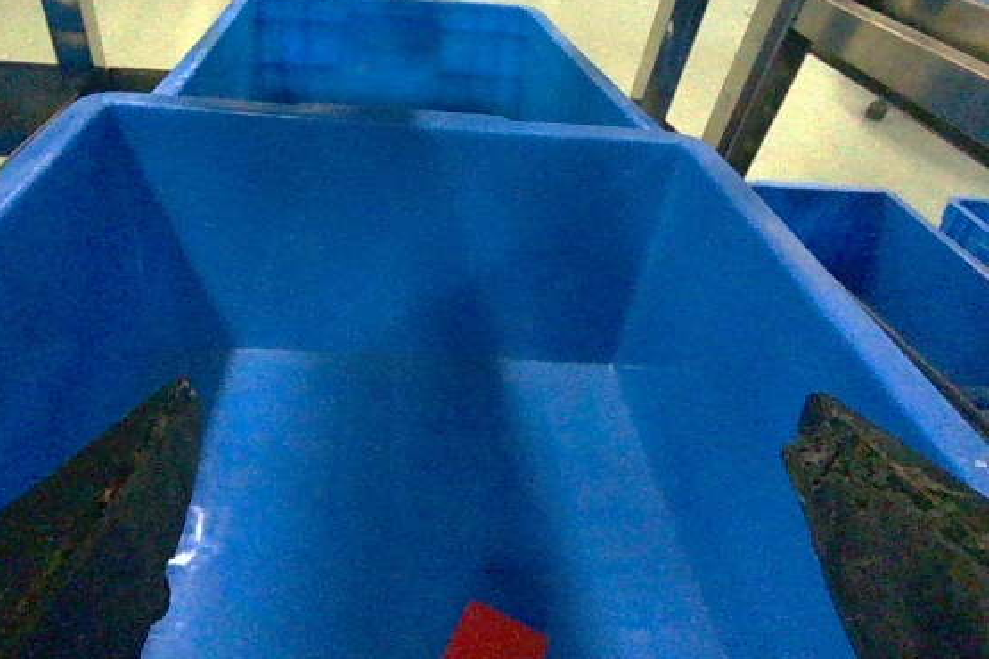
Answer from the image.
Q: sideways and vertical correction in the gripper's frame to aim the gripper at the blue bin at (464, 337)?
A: Right: 0.5 cm, down: 22.3 cm
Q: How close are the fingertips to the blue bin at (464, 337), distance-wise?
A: About 38.3 cm
